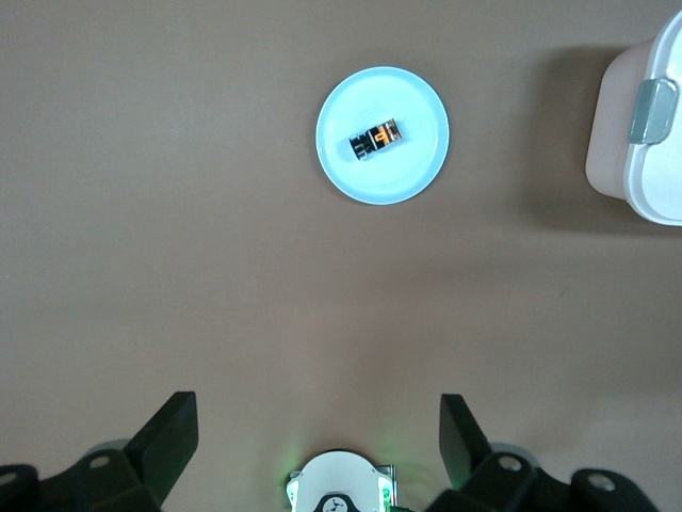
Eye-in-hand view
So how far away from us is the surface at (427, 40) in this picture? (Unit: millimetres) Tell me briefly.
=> The camera is separated from the surface at (427, 40) by 559 millimetres.
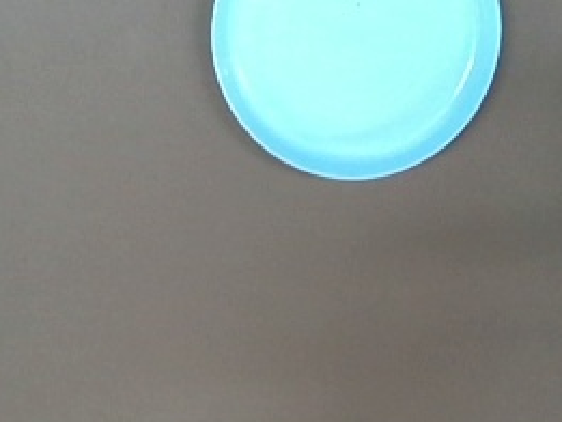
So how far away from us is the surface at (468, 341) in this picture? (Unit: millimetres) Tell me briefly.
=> The camera is separated from the surface at (468, 341) by 612 millimetres.
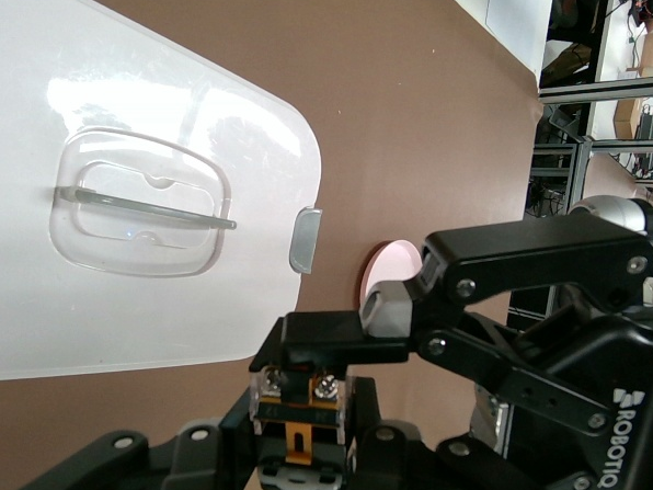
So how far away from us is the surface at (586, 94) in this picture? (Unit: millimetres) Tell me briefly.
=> The camera is separated from the surface at (586, 94) by 1094 millimetres.
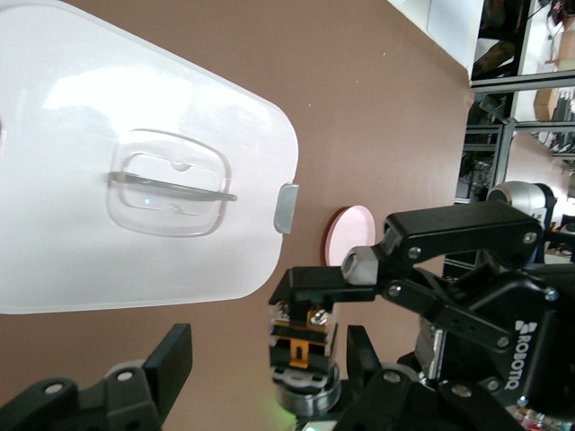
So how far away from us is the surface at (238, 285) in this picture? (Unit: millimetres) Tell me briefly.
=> The camera is separated from the surface at (238, 285) by 414 millimetres.
